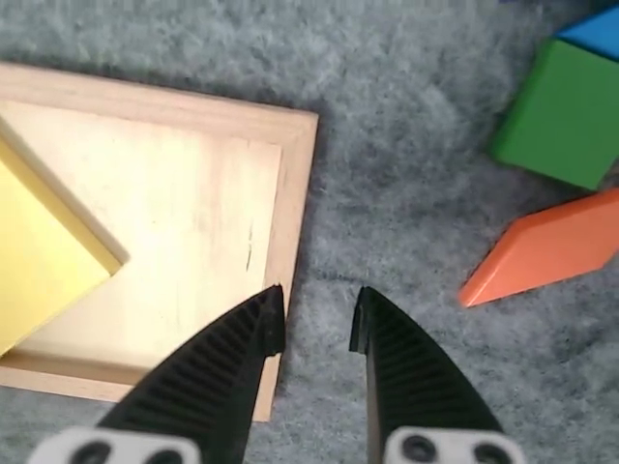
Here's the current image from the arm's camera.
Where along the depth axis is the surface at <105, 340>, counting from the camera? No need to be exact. Roughly 0.17 m.
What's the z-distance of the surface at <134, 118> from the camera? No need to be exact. Roughly 0.13 m.
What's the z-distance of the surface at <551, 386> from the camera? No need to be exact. Roughly 0.18 m.
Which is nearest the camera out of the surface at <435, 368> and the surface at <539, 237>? The surface at <435, 368>.
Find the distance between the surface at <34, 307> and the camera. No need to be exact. Roughly 0.16 m.
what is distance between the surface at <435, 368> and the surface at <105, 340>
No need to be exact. Roughly 0.13 m.
